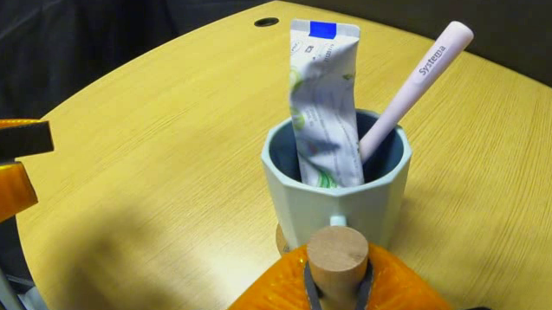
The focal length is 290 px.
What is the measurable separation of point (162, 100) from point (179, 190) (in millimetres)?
172

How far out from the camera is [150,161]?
27.0cm

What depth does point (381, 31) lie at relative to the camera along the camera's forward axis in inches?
16.21

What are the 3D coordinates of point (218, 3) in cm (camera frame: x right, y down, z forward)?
(-19.4, -48.9, 68.8)

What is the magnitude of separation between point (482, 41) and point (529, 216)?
364mm

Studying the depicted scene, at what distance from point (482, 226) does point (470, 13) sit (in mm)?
404

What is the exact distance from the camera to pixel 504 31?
29.0 cm

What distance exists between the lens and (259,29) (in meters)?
0.47

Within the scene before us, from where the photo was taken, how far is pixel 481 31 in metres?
0.32

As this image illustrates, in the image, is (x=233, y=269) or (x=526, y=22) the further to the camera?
(x=526, y=22)

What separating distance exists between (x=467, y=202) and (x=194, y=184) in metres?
0.22

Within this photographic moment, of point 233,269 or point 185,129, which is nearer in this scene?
point 233,269

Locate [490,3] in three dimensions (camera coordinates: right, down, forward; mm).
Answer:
(328, -273, 278)

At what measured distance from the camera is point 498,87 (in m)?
0.25

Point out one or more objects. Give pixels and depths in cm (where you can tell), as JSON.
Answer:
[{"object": "cup", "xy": [338, 196], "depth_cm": 9.9}, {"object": "white toothpaste tube", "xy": [325, 105], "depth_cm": 11.8}, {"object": "pale pink toothbrush", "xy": [420, 79]}]

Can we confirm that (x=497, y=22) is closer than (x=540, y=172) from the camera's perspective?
No

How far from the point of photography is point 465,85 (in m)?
0.26

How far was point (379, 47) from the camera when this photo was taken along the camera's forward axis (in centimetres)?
36.8
